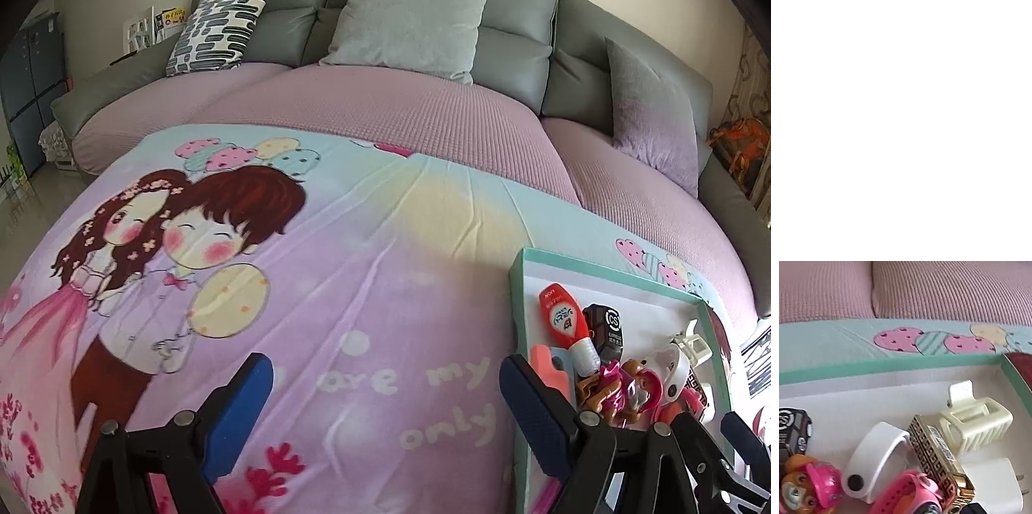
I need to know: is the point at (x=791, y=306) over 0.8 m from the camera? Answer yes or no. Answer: No.
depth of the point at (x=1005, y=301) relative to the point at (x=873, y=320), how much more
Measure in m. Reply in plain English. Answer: 0.095 m farther.
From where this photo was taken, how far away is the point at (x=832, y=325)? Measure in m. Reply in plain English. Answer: 0.351 m or so.
